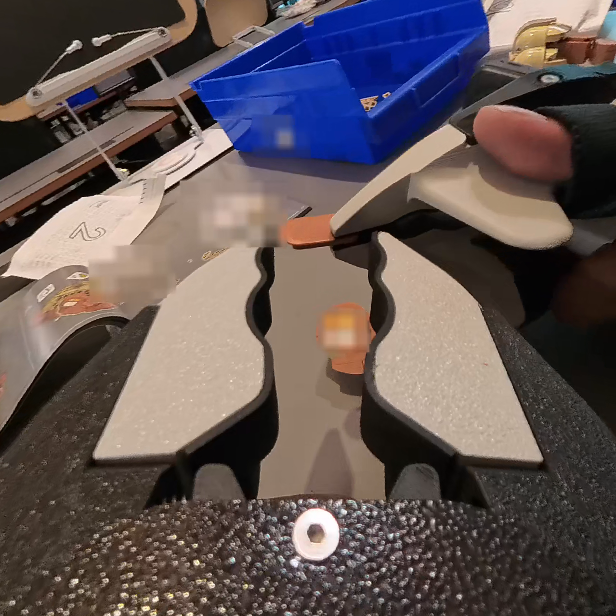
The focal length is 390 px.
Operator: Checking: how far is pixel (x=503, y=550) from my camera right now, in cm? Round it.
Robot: 5
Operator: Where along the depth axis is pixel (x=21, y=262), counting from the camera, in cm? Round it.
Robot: 46
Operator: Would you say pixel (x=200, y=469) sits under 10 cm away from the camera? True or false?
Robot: True
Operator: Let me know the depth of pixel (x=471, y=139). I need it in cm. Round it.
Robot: 12
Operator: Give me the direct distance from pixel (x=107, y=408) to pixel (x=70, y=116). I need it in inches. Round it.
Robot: 189
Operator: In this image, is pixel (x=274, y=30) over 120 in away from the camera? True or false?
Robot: False
